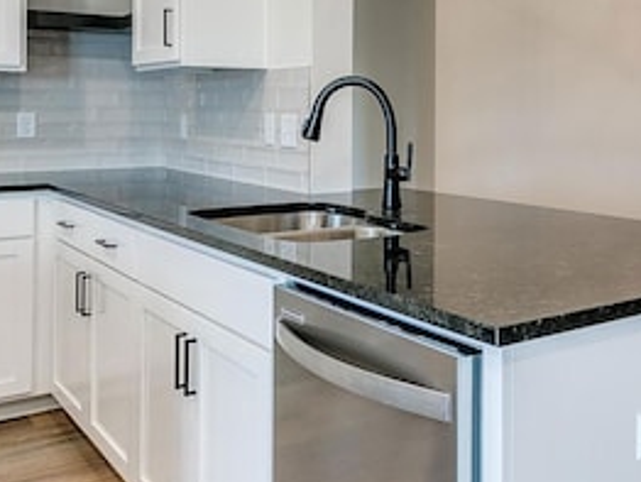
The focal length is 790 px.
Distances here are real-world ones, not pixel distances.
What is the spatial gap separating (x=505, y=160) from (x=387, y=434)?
301 cm

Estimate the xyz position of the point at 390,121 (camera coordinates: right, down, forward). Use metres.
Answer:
(0.19, -0.33, 2.09)

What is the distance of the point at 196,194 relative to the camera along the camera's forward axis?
104 inches

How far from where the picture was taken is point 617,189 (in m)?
4.69

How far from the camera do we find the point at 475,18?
12.8ft

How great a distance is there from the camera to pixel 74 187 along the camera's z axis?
283 centimetres

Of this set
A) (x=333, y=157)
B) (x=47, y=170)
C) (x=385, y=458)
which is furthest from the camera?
(x=47, y=170)

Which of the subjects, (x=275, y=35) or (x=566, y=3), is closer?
(x=275, y=35)

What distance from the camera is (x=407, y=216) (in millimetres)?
2101

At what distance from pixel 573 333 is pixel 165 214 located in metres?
1.26

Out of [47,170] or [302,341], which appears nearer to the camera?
[302,341]

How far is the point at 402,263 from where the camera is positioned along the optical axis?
147 cm

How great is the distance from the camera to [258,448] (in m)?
1.74

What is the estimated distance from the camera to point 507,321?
1079 millimetres

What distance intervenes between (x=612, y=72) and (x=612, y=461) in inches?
148

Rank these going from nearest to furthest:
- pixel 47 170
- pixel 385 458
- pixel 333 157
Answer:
1. pixel 385 458
2. pixel 333 157
3. pixel 47 170

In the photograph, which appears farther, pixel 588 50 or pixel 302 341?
pixel 588 50

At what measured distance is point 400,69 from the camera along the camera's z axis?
14.8ft

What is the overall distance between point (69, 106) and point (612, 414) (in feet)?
9.60

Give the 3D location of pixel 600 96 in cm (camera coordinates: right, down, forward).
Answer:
(166, -86, 452)

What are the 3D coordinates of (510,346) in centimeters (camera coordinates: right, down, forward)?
(26, 14, 111)

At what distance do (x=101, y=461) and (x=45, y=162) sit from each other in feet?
4.46

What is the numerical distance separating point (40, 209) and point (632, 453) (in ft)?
7.77
